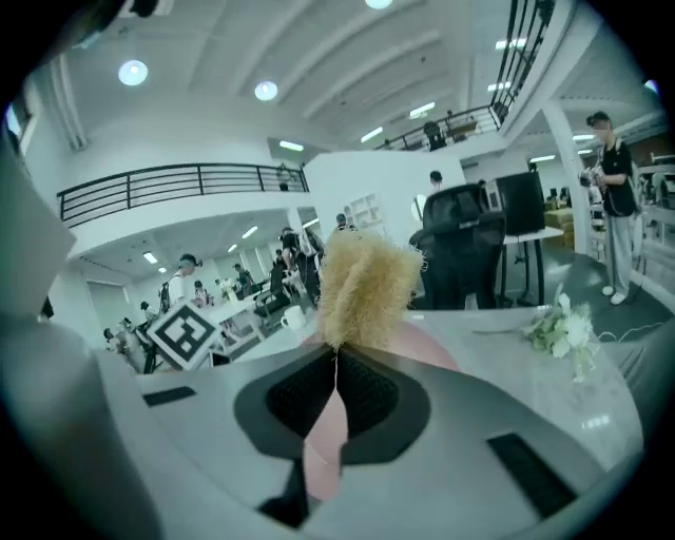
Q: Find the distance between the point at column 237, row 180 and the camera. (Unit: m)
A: 3.041
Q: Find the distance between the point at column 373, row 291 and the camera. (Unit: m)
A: 0.106
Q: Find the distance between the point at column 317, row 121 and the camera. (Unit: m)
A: 4.300
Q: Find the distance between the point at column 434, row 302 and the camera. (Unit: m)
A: 0.764
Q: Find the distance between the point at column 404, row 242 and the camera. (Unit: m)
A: 3.365
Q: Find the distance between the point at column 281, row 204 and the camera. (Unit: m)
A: 3.636
